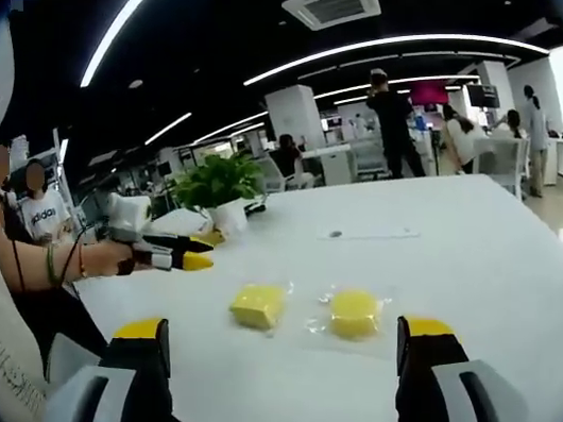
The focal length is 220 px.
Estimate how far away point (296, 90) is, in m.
4.91
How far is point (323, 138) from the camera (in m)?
5.37
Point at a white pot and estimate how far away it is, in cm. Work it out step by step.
Pixel: (228, 216)
Edge pixels: (215, 224), (244, 214)
Span in pixels = sqrt((244 - 215)^2 + (224 - 214)^2) = 31 px
Real span ≈ 12.6 cm
Depth = focal length * real span / span in pixels = 220 * 12.6 / 31 = 89.4 cm
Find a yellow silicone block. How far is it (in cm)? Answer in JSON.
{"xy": [256, 308], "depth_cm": 37.3}
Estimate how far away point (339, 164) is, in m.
3.13
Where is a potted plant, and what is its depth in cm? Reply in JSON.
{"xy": [216, 186], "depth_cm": 76.6}
